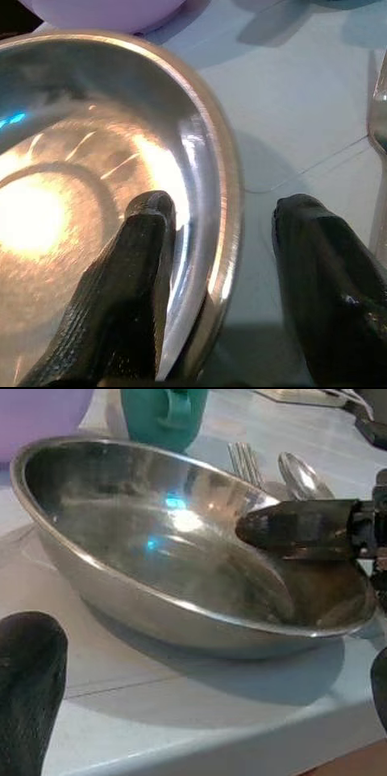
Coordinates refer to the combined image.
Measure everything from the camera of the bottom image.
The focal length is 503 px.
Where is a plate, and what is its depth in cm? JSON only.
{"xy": [164, 546], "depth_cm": 26.2}
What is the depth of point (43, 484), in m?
0.235
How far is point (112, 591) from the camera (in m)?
0.170
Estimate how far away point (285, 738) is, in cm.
18.4
